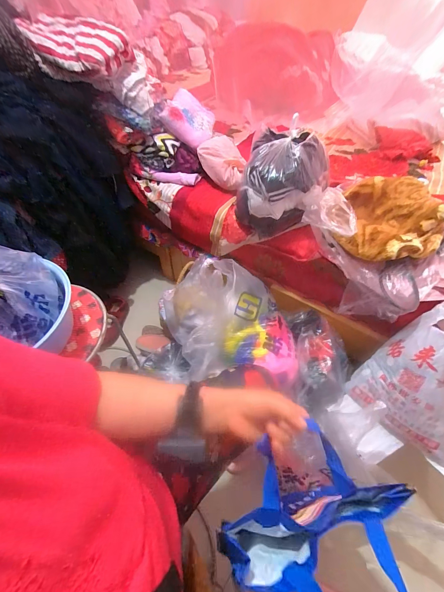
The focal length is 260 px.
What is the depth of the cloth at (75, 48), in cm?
71.3
